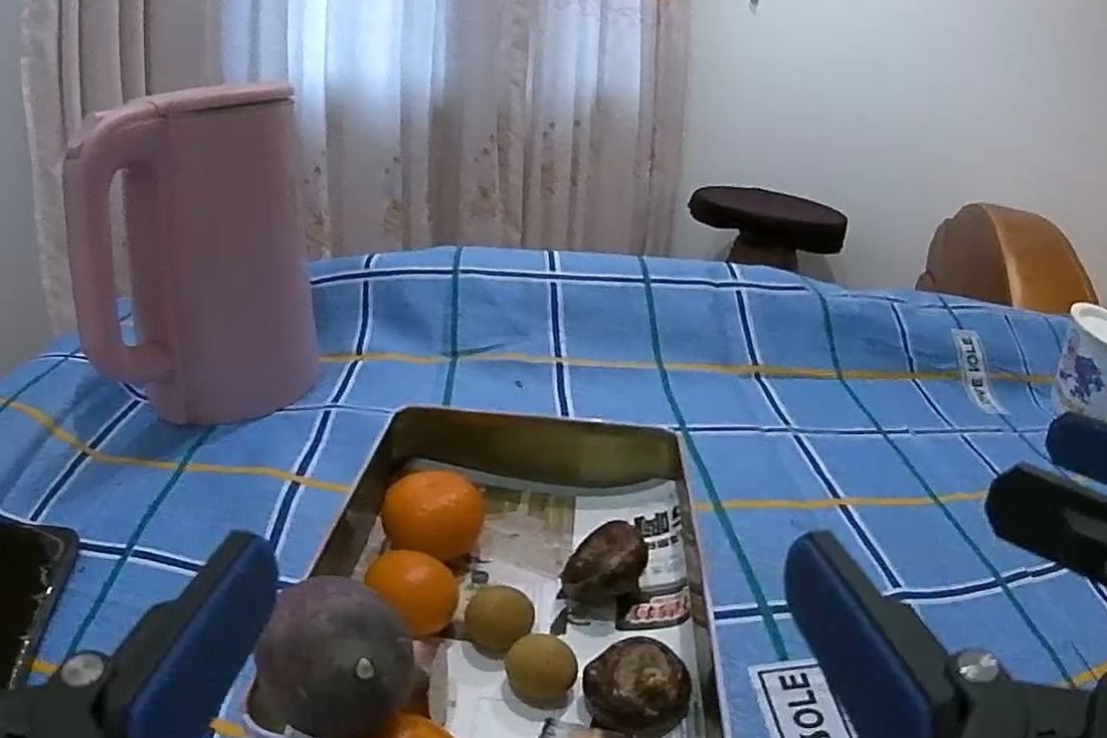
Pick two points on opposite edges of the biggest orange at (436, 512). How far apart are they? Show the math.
Real span ≈ 4.6 cm
Edges: (384, 500), (482, 524)
Span in pixels = √((482 − 384)² + (524 − 500)²) = 101 px
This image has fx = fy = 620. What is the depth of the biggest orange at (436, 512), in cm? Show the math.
Depth = focal length × real span ÷ span in pixels = 620 × 4.6 ÷ 101 = 28.2 cm
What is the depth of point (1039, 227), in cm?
117.3
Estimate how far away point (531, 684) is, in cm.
20.2
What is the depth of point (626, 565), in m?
0.245
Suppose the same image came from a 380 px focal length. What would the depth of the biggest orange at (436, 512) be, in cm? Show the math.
Depth = focal length × real span ÷ span in pixels = 380 × 4.6 ÷ 101 = 17.3 cm
